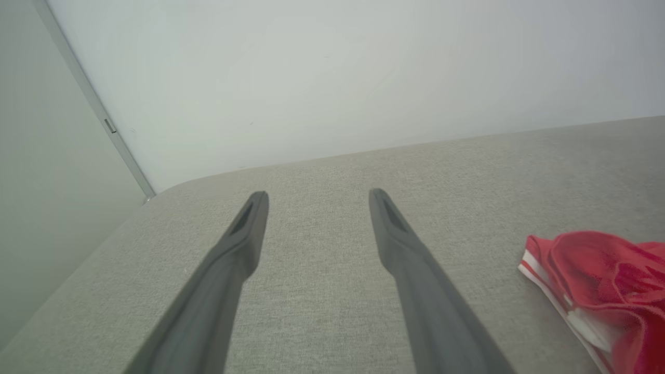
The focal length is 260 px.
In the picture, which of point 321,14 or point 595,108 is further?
point 595,108

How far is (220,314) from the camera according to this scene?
0.210ft

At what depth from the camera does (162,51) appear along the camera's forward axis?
54.3cm

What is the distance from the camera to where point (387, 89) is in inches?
22.46

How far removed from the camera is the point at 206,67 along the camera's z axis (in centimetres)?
56.0

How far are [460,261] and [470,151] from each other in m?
0.234

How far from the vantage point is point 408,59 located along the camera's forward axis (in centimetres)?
54.0

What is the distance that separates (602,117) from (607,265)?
2.256 ft

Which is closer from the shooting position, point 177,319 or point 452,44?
point 177,319

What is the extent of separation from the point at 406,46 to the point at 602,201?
16.83 inches

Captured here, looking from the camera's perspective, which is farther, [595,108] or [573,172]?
[595,108]

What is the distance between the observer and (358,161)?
1.411 feet

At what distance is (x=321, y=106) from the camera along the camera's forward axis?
1.954 ft

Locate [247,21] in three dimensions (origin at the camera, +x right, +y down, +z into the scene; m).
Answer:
(-0.180, -0.327, 0.514)

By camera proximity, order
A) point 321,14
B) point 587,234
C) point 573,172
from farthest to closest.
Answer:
1. point 321,14
2. point 573,172
3. point 587,234

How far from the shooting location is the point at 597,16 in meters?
0.487

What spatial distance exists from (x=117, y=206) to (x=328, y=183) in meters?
0.591

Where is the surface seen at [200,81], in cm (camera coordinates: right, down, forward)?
(-30.6, -22.5, 57.5)

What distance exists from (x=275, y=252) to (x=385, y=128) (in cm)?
43.9

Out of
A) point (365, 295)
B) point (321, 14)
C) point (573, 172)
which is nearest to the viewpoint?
point (365, 295)

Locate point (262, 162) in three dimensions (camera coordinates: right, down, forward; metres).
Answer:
(-0.192, -0.045, 0.678)

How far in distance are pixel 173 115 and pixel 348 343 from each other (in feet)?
2.158

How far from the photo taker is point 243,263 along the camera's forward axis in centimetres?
8.1
